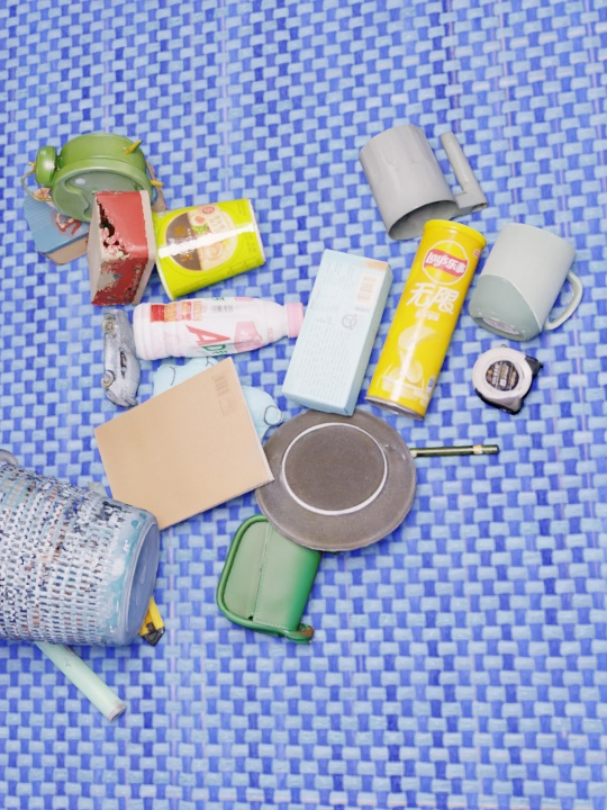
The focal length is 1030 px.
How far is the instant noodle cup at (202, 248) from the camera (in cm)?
121.9
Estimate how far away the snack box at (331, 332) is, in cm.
114.6
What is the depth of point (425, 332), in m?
1.104
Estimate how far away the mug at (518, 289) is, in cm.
111.4
